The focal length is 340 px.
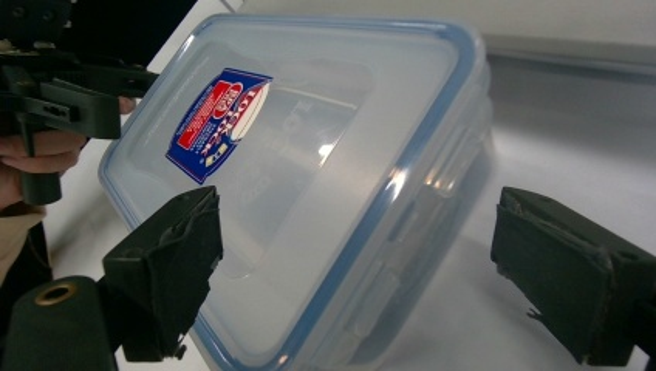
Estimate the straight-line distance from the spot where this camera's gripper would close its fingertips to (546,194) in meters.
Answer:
0.078

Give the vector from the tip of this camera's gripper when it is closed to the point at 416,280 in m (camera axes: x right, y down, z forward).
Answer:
(0.029, 0.034, 0.029)

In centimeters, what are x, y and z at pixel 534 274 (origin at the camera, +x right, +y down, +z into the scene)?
(4.8, 2.1, 7.7)

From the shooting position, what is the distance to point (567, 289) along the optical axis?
0.225 ft

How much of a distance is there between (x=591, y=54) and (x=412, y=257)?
110mm

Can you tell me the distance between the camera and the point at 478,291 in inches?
5.03

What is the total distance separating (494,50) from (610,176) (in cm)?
8.0

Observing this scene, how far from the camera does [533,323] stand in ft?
0.376

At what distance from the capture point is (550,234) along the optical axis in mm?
71

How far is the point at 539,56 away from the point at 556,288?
0.123m

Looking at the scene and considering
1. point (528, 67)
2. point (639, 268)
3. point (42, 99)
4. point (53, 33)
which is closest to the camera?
point (639, 268)

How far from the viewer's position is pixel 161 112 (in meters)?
0.215

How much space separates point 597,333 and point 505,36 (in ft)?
0.452

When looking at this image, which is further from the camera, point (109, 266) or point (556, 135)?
point (556, 135)

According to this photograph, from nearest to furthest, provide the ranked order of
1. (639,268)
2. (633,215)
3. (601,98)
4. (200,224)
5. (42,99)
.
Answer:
(639,268), (200,224), (633,215), (601,98), (42,99)

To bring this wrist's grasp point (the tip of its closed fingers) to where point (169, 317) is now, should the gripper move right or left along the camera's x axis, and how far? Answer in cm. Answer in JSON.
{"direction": "left", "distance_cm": 4.1}

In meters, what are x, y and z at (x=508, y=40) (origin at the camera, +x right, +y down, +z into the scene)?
(0.085, -0.068, 0.156)

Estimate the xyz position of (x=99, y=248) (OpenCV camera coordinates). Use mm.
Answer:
(-207, 57, 303)

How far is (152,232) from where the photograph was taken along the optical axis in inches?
2.78

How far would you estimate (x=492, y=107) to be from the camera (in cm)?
15.6

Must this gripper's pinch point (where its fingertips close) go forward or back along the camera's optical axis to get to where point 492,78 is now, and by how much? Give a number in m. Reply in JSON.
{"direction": "forward", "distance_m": 0.051}

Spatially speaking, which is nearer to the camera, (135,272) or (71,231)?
(135,272)

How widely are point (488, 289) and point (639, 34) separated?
109 mm

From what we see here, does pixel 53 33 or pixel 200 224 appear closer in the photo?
pixel 200 224

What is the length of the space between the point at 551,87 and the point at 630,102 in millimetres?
28

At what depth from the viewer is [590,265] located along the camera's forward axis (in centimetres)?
6.2

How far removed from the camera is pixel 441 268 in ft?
0.456
